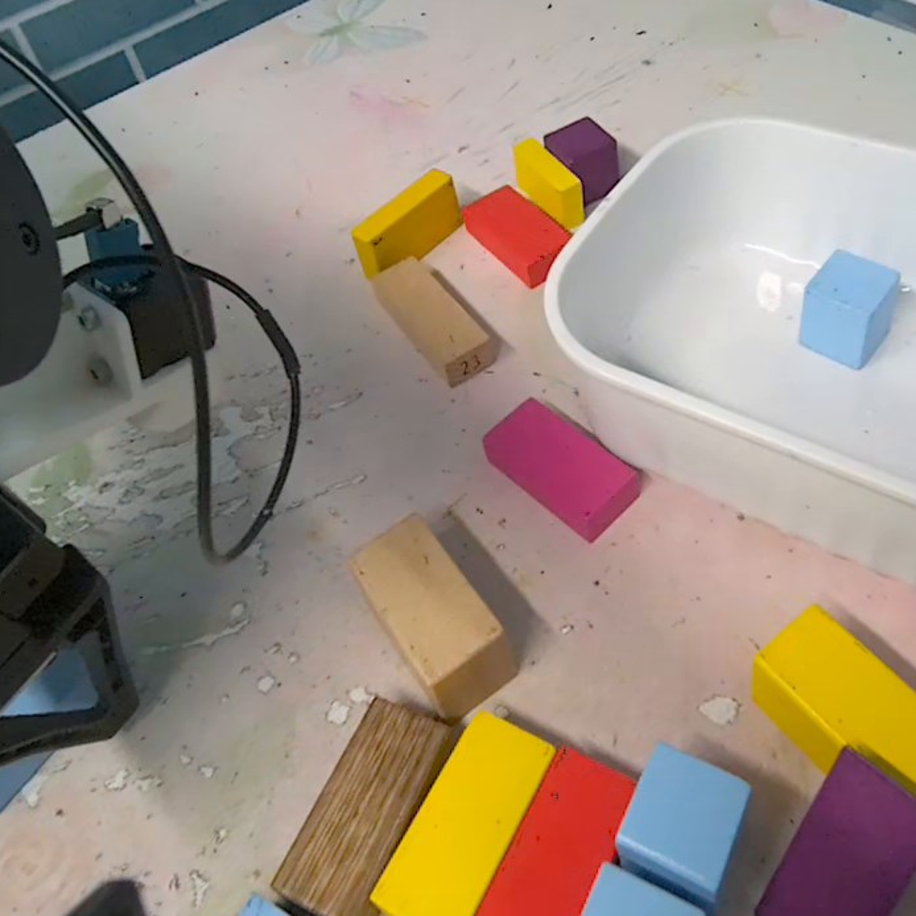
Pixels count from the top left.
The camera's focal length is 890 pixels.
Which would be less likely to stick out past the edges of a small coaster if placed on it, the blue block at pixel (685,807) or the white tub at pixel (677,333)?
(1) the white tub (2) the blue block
2
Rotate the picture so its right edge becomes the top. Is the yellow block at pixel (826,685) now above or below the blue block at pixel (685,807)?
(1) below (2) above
2
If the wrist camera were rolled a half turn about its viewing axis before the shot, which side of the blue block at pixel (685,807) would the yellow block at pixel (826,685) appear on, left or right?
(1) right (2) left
2
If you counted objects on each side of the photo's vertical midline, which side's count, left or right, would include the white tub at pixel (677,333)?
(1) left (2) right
2
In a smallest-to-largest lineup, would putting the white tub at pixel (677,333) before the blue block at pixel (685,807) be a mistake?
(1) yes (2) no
1
